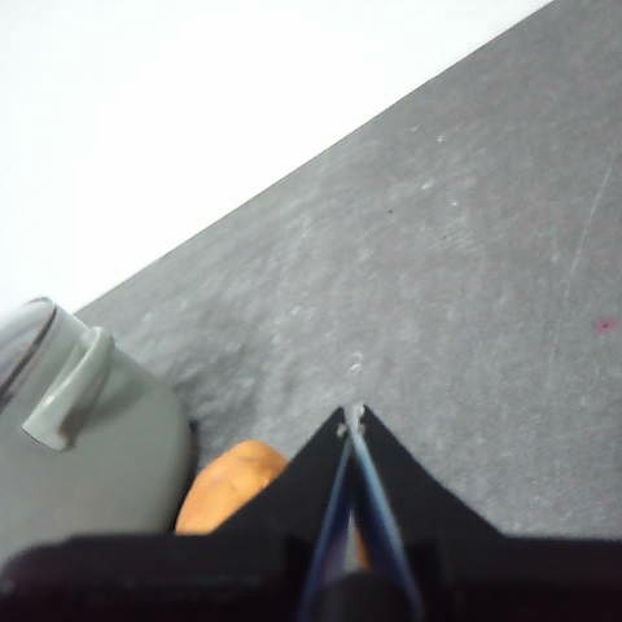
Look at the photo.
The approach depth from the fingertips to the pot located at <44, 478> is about 5.3 inches.
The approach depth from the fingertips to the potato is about 3.7 inches.
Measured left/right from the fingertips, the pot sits 6.2 inches left.
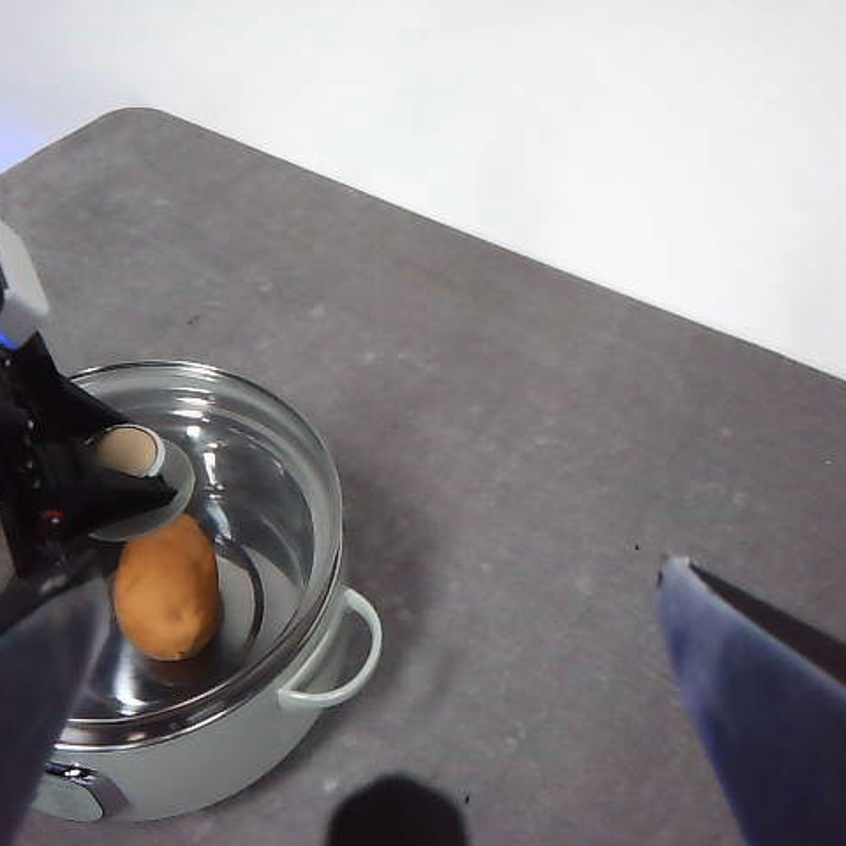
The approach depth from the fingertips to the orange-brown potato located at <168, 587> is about 11.5 inches.
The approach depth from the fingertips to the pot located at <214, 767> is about 8.6 inches.
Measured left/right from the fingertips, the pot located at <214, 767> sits 3.6 inches left.
